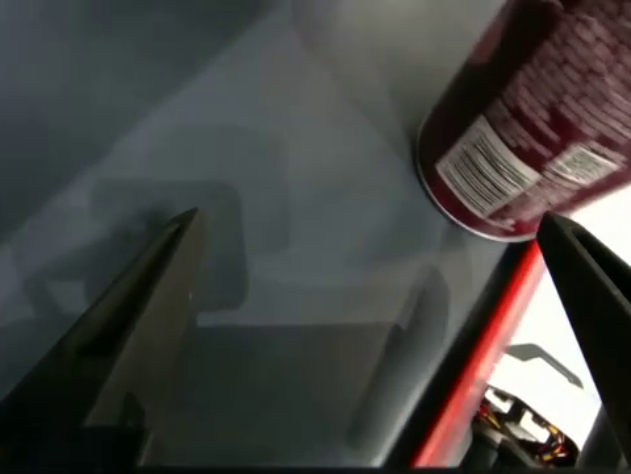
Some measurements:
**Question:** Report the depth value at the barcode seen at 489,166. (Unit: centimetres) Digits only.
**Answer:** 12.8

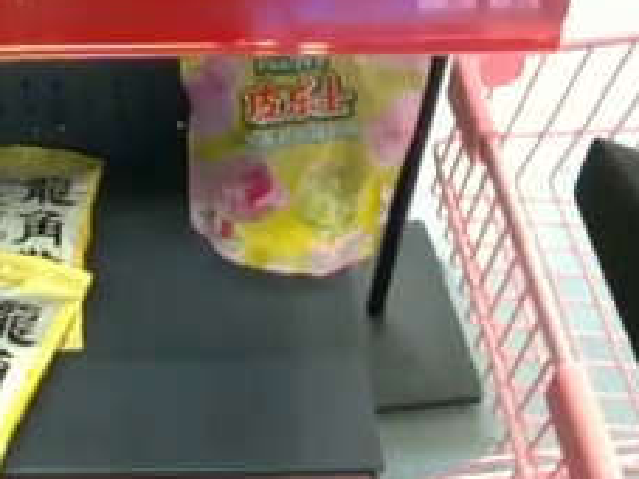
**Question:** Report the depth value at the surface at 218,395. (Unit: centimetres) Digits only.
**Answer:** 65.2

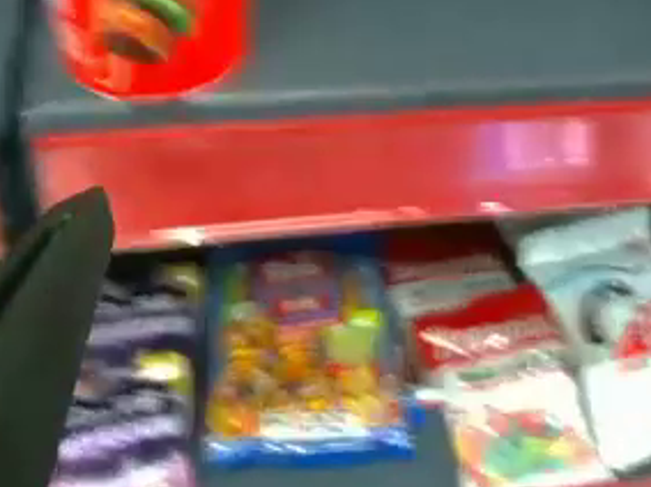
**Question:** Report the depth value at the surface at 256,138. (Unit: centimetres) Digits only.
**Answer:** 24.5

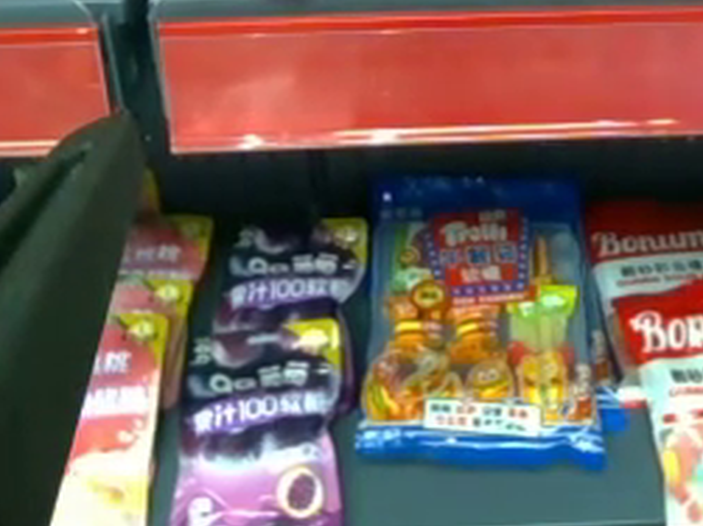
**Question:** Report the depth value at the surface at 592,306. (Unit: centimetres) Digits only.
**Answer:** 64.0

